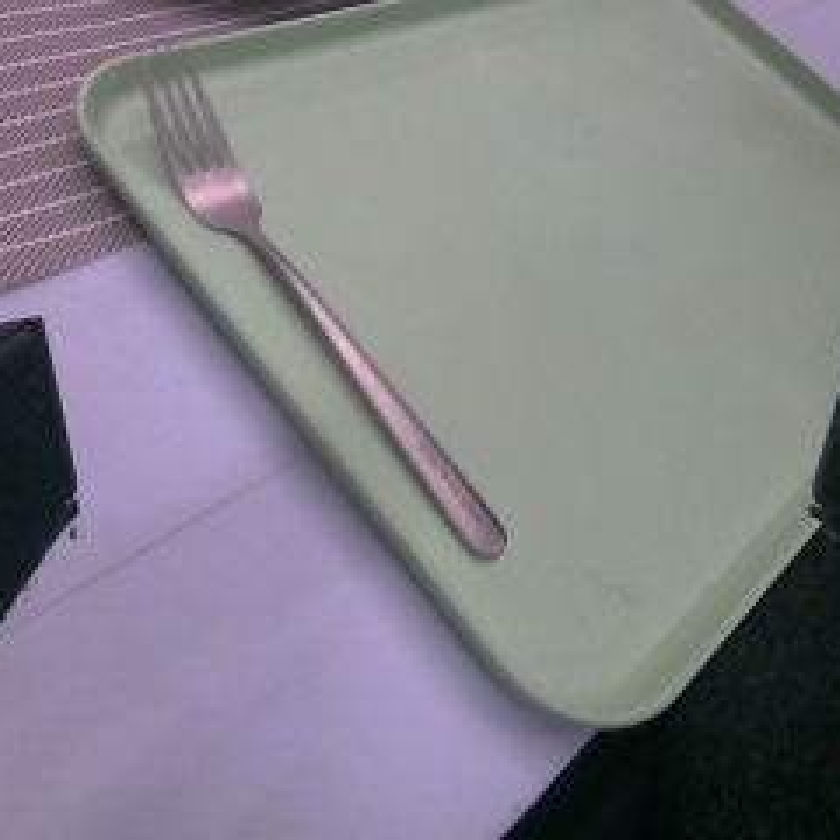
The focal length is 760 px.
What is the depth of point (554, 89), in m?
0.348
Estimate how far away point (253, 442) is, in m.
0.215
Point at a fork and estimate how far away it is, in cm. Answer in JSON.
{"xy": [218, 194], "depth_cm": 25.5}
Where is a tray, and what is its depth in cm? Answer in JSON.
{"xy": [600, 218], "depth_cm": 31.0}
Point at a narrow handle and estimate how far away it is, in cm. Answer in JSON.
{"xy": [467, 512], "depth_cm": 21.9}
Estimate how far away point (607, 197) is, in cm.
31.7
